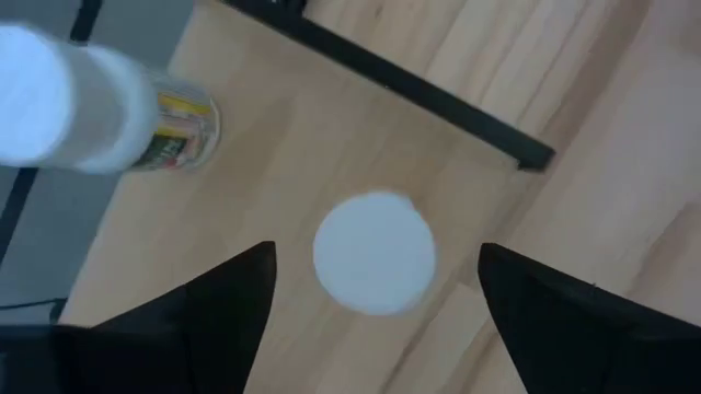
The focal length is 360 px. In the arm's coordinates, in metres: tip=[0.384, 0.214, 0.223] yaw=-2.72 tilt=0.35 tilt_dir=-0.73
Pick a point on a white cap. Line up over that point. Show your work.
White cap: pixel (372, 252)
Going straight down, the gripper lands at: (388, 252)
Error right in the image ≈ -0.006 m
Error up in the image ≈ -0.001 m
Image right, in the arm's axes = (cos(yaw), sin(yaw)) = (cos(-2.72), sin(-2.72)) = (-0.912, -0.409)
Image up, in the arm's axes = (-sin(yaw), cos(yaw)) = (0.409, -0.912)
Move = error right × image right + error up × image up = -0.006 × (-0.912, -0.409) + (-0.001) × (0.409, -0.912) = (0.005, 0.003) m
New position = tip + move = (0.384, 0.214) + (0.005, 0.003) = (0.389, 0.217) m
Distance to move = √(0.005² + 0.003²) = 0.006 m
Already lined up (within 0.02 m)? 0.006 < 0.02, so yes
